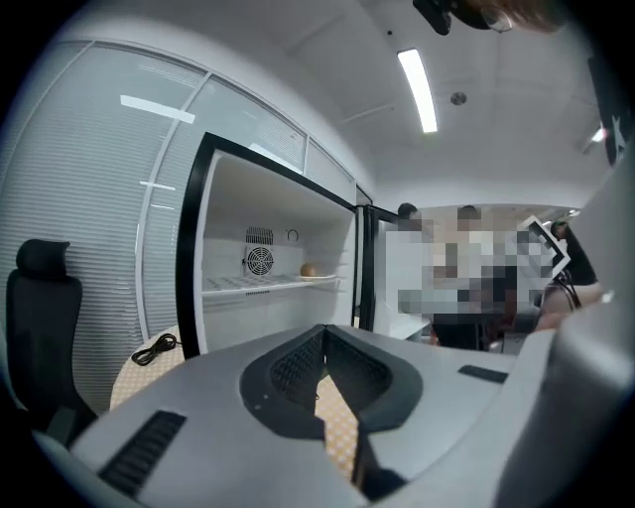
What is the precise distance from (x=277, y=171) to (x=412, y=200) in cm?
313.7

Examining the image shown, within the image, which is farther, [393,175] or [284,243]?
[393,175]

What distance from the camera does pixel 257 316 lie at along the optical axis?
16.21 inches

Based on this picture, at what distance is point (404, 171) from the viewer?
260.9 cm

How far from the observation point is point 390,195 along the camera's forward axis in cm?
284.0

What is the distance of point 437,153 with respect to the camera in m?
2.129

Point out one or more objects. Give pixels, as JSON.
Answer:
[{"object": "coiled black cable", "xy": [155, 346]}]

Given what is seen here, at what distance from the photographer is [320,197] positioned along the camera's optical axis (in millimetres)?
323

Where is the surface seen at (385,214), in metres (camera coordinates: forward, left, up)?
(0.434, -0.204, 0.121)

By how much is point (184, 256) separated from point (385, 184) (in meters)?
3.499

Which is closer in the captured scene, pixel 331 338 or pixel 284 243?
pixel 331 338

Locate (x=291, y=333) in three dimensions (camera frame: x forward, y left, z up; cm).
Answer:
(9.4, 1.9, -5.4)

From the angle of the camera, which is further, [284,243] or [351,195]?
[351,195]

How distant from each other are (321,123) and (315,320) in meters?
2.212

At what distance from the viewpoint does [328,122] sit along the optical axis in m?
1.689

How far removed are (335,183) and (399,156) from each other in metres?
2.027

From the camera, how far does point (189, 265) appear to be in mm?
143

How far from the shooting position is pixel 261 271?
16.61 inches
